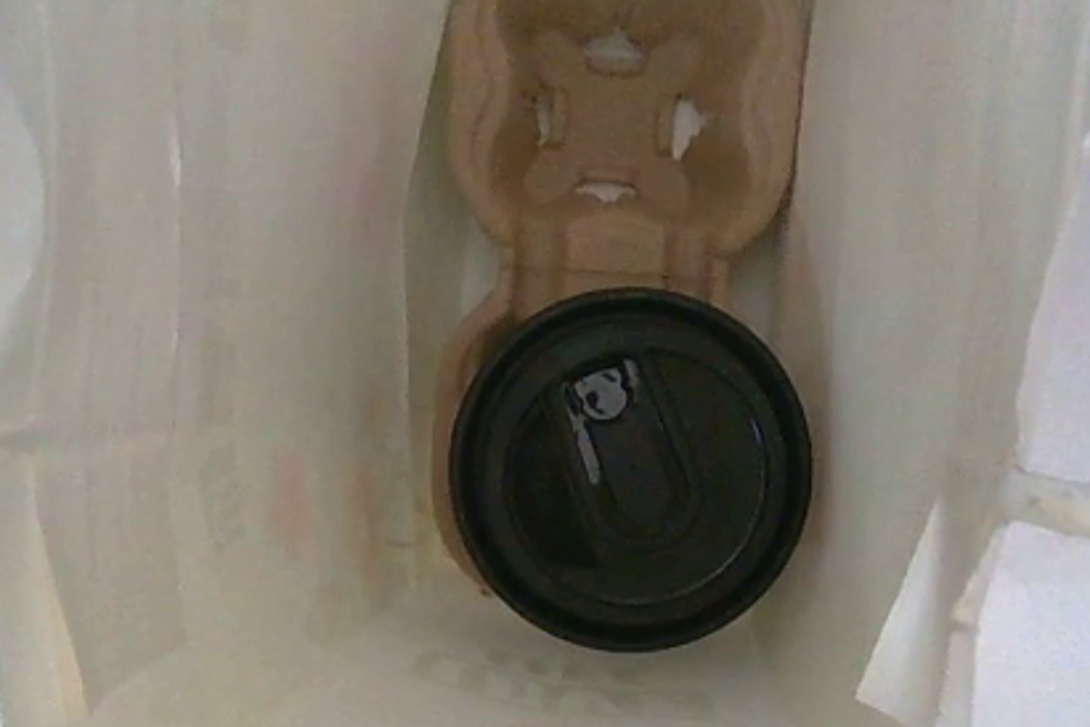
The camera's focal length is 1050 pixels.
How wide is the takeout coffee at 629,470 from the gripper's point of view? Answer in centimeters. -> My estimate is 8.5 cm.
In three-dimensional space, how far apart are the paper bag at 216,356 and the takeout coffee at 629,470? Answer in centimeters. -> It comes to 9.8 cm.
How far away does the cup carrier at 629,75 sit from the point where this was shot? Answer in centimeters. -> It's 35.4 cm away.
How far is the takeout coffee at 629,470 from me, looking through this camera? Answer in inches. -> The camera is 9.4 in from the takeout coffee at 629,470.
